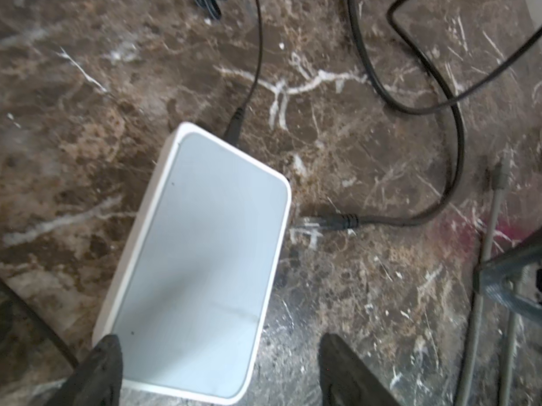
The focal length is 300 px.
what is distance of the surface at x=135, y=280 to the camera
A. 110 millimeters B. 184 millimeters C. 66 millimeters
A
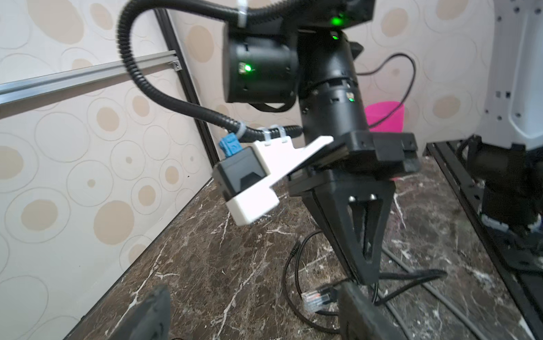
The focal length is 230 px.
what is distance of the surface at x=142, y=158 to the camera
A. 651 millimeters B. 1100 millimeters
A
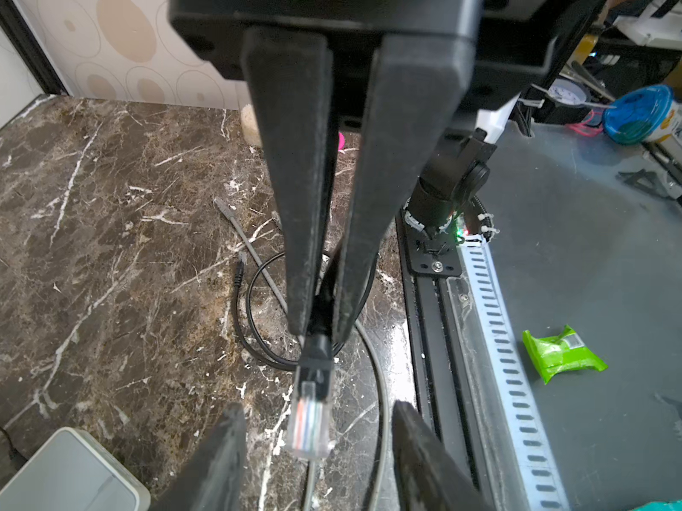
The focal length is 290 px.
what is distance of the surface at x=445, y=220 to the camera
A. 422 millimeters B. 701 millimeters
A
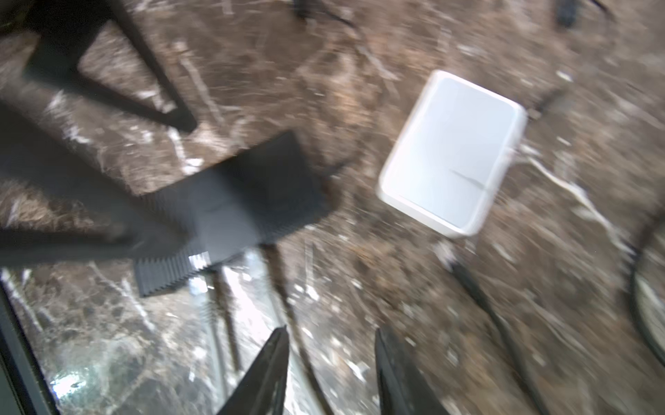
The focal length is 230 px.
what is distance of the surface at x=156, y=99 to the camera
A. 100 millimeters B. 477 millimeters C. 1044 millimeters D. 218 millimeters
D
